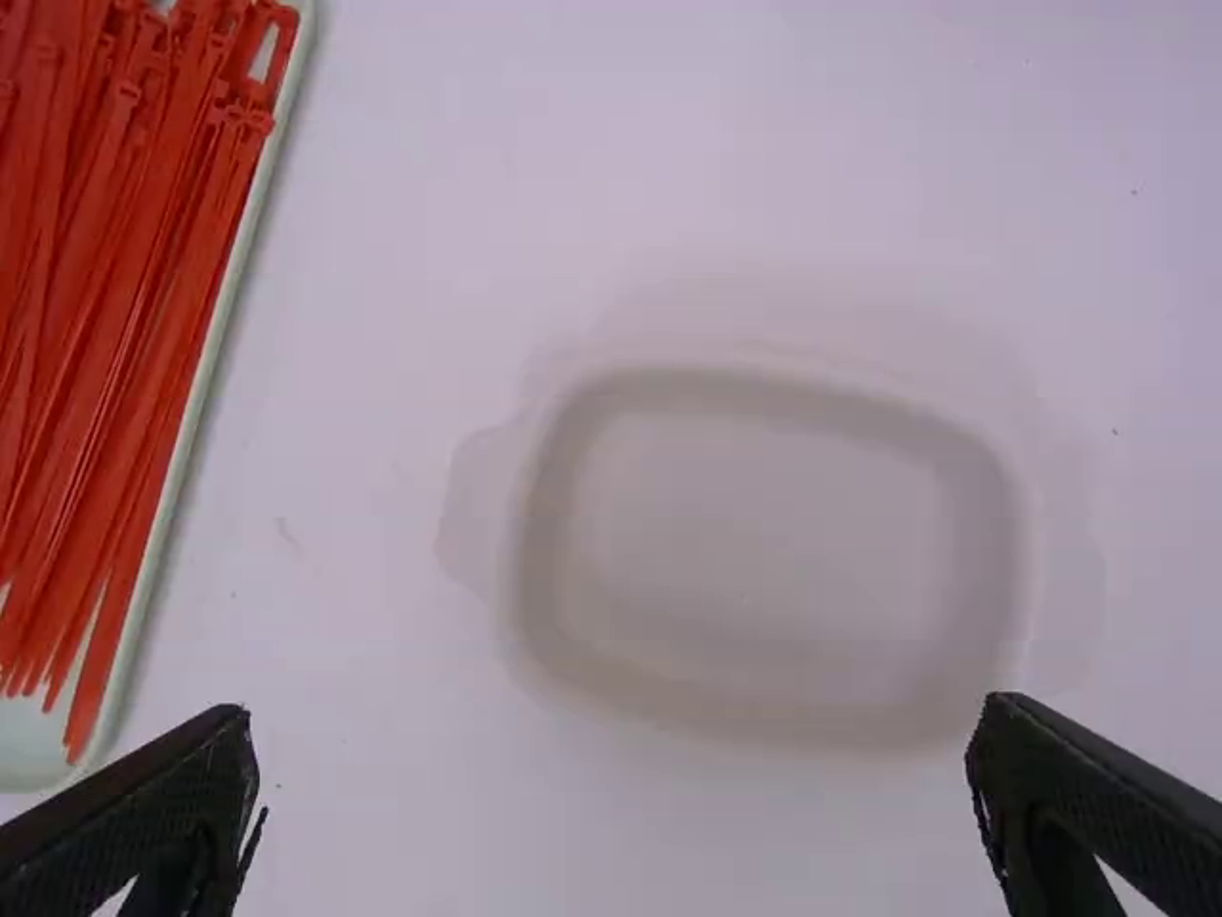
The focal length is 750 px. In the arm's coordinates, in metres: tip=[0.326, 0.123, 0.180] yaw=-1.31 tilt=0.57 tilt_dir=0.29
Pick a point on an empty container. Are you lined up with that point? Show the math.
Empty container: pixel (764, 554)
Where the gripper would land: (631, 613)
Gap right in the image ≈ 0.055 m
Gap up in the image ≈ 0.024 m
Image right, in the arm's axes = (cos(yaw), sin(yaw)) = (cos(-1.31), sin(-1.31)) = (0.258, -0.966)
Image up, in the arm's axes = (-sin(yaw), cos(yaw)) = (0.966, 0.258)
Move = gap right * image right + gap up * image up = 0.055 * (0.258, -0.966) + 0.024 * (0.966, 0.258) = (0.037, -0.047) m
New position = tip + move = (0.326, 0.123) + (0.037, -0.047) = (0.363, 0.076) m
Length of the move = sqrt(0.037^2 + (-0.047)^2) = 0.060 m
Lined up (within 0.02 m)? 0.060 >= 0.02, so no
